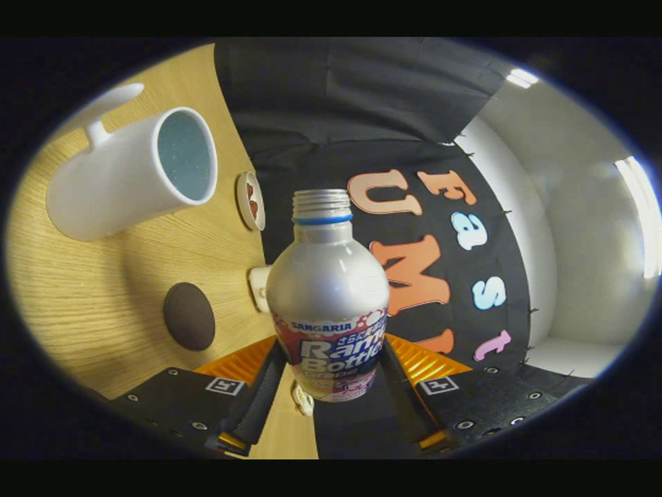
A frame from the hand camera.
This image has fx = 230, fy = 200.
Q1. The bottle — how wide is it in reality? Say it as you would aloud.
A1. six centimetres

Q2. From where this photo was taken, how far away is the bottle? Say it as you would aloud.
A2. nine centimetres

